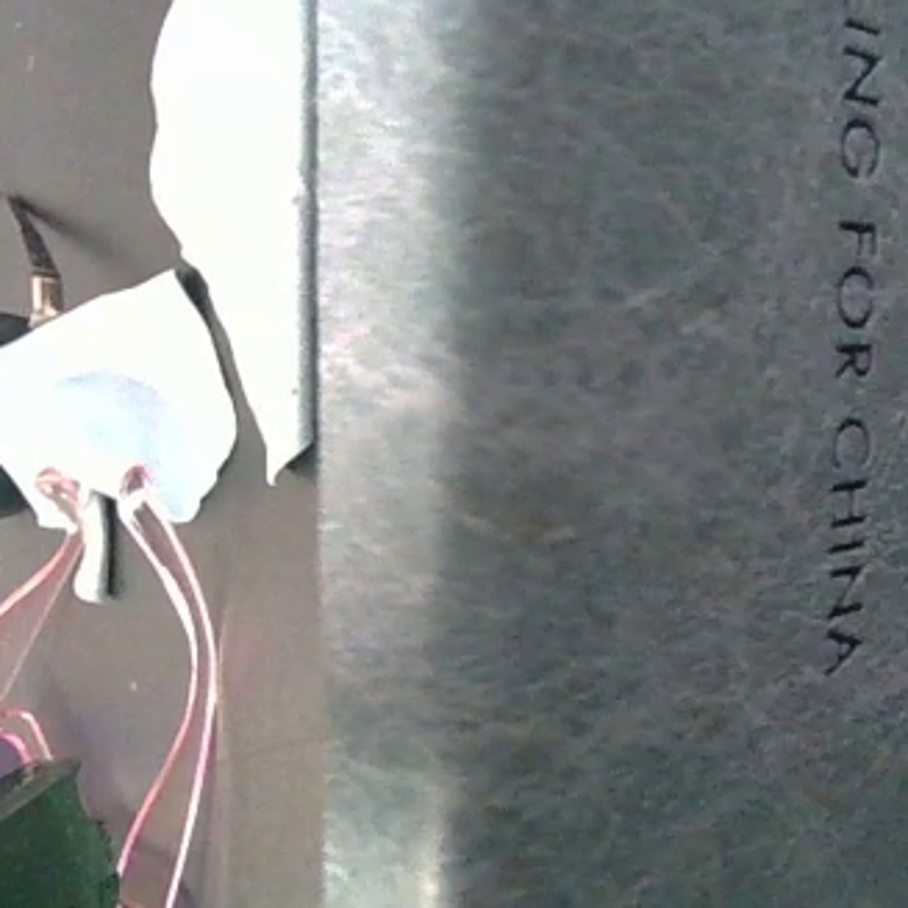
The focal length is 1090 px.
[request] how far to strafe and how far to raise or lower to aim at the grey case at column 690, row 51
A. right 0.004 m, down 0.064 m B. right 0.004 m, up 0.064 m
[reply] B. right 0.004 m, up 0.064 m
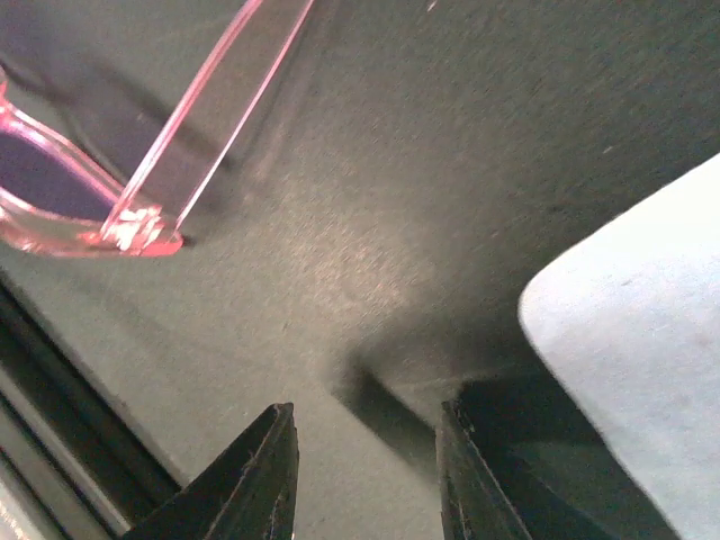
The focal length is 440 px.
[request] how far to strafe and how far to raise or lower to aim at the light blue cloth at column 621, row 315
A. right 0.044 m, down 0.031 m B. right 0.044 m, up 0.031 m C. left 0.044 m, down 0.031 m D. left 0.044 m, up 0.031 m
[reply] B. right 0.044 m, up 0.031 m
